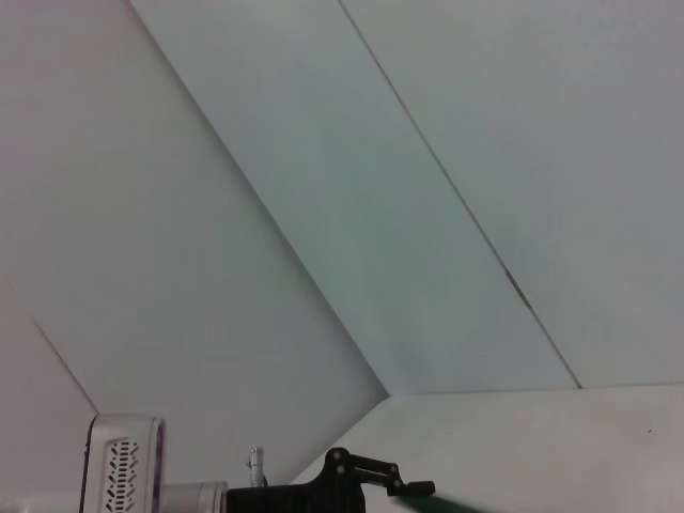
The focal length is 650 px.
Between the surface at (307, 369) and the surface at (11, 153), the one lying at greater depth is the surface at (307, 369).
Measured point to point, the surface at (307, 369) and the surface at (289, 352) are 1.6 in apart.
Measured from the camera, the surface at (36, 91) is 34.8 in away.
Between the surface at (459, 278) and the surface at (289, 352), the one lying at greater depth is the surface at (289, 352).
